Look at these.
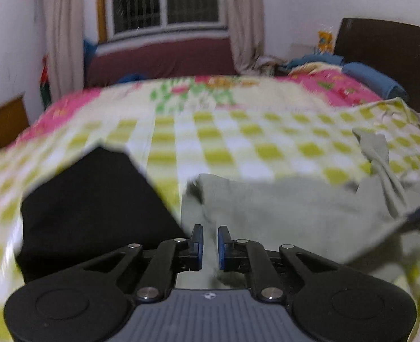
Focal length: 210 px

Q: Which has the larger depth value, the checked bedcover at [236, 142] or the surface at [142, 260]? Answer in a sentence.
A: Between the checked bedcover at [236, 142] and the surface at [142, 260], the object deeper in the scene is the checked bedcover at [236, 142].
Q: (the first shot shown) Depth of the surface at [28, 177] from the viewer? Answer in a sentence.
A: The camera sees the surface at [28, 177] at a depth of 35.8 centimetres.
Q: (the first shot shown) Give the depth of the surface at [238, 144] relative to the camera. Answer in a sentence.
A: Along the camera's viewing axis, the surface at [238, 144] is 46.0 centimetres out.
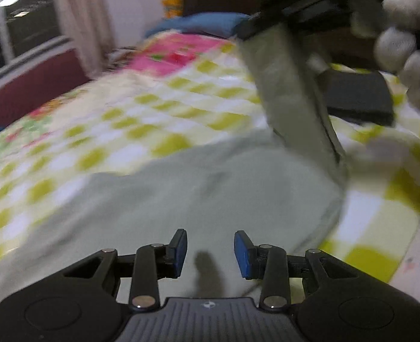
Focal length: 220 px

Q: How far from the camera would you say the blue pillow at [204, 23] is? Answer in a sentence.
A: The camera is separated from the blue pillow at [204, 23] by 73.4 centimetres.
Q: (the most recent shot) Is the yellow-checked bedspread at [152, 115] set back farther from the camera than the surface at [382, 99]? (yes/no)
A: Yes.
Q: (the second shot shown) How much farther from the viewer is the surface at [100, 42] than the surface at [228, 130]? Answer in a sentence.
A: The depth of the surface at [100, 42] minus the depth of the surface at [228, 130] comes out to 130.0 centimetres.
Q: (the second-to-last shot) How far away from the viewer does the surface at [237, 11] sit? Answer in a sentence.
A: The surface at [237, 11] has a depth from the camera of 166.1 centimetres.
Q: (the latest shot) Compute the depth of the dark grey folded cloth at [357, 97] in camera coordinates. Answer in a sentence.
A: The camera is separated from the dark grey folded cloth at [357, 97] by 33.3 centimetres.
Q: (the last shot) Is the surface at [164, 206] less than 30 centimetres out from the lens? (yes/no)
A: Yes.
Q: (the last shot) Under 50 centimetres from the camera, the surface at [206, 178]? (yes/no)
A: Yes.
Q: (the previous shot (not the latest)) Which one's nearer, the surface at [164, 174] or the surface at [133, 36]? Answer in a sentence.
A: The surface at [164, 174] and the surface at [133, 36] differ in depth, and the closer of them is the surface at [164, 174].
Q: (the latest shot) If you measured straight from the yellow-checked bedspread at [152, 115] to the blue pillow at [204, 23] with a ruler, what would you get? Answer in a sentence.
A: A straight line from the yellow-checked bedspread at [152, 115] to the blue pillow at [204, 23] would be 53.3 centimetres long.
